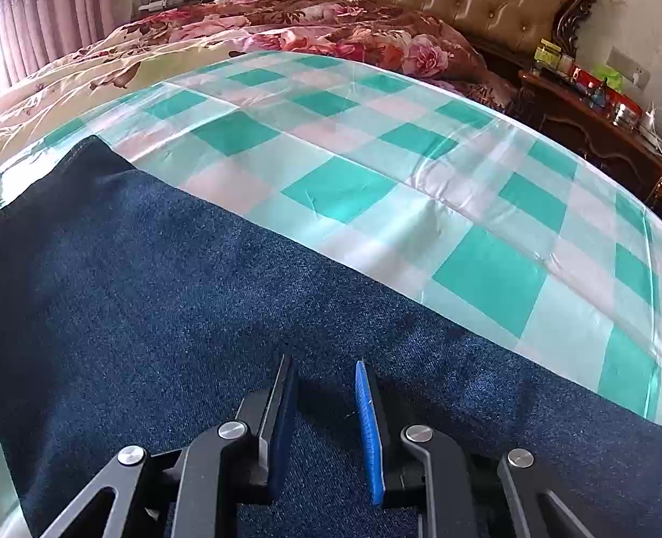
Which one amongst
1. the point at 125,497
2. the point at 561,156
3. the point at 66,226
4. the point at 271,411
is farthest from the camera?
the point at 561,156

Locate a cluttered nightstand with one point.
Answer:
(594,115)

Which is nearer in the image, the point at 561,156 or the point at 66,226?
the point at 66,226

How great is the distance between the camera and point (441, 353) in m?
0.130

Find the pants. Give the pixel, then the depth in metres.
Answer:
(220, 321), 0.137 metres

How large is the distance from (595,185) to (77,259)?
1.514ft

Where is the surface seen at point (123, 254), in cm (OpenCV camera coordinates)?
(-11.5, -1.0, 15.9)

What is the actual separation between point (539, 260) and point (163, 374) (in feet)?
0.721

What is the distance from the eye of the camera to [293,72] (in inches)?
14.84

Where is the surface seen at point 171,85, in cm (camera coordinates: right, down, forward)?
(-20.2, -23.8, 34.2)

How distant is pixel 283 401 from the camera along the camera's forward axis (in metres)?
0.089

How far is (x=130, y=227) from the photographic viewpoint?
17.0 centimetres

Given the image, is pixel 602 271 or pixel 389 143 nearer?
pixel 602 271

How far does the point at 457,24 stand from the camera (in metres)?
0.946

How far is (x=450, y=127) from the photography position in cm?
30.2

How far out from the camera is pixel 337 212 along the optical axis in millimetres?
199

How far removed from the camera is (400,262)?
0.174m

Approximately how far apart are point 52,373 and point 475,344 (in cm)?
20.1

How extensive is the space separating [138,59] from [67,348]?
76.9 cm
